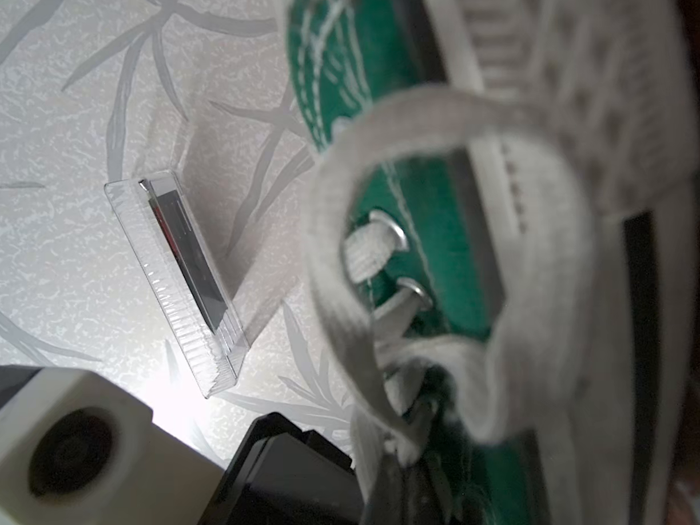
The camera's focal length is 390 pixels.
how about pixel (292, 210), is it farther than 500 mm from the camera
A) Yes
B) No
=> A
In the actual world, pixel (257, 412) is how far from pixel (170, 388)?
A) 368 mm
B) 173 mm
C) 82 mm
D) 39 mm
=> B
which one closer to camera, pixel (612, 107) or pixel (257, 412)?
A) pixel (257, 412)
B) pixel (612, 107)
=> B
depth of pixel (82, 316)
A) 2072 mm
B) 1274 mm
C) 783 mm
=> C
Check whether pixel (170, 388) lies at a greater depth than pixel (115, 482).
A) No
B) Yes
=> B
what's the real distance pixel (82, 316) to pixel (292, 210)
A) 225 mm
B) 427 mm
=> B
How far from the camera would you say pixel (179, 351) is?
A) 384 mm
B) 807 mm
=> B
